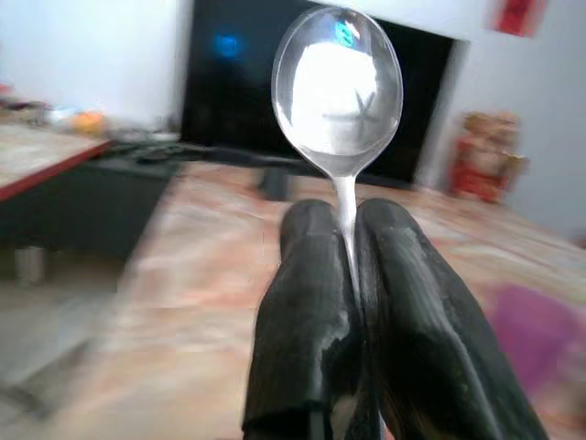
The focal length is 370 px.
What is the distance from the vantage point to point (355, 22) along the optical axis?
11.8cm

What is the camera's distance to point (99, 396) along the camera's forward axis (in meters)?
0.239

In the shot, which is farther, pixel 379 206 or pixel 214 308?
pixel 214 308

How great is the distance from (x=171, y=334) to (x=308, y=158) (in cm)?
24.5

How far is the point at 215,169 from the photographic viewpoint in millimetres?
841

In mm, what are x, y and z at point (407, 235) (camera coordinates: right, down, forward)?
(23, 3, 75)

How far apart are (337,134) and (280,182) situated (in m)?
0.567

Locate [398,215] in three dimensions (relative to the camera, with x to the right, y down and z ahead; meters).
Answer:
(0.024, -0.001, 0.085)

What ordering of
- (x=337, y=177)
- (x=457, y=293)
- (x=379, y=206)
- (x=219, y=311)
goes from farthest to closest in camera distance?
1. (x=219, y=311)
2. (x=337, y=177)
3. (x=379, y=206)
4. (x=457, y=293)

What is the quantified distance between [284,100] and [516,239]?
83.4 centimetres

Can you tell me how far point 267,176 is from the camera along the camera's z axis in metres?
0.727

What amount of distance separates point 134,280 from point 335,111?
318mm

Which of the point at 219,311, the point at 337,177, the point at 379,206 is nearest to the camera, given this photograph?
the point at 379,206

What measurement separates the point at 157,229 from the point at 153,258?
78 millimetres

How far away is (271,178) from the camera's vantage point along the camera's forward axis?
0.707 m

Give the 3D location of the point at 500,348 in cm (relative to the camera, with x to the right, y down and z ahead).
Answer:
(3.5, 2.2, 6.1)

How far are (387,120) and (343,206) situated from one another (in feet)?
0.115

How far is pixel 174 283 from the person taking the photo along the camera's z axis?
37.6 cm

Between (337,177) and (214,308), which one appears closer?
(337,177)

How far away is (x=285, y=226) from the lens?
9.1cm

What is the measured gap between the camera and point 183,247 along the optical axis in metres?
0.449

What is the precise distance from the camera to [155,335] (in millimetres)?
302

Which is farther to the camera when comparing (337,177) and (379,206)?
(337,177)
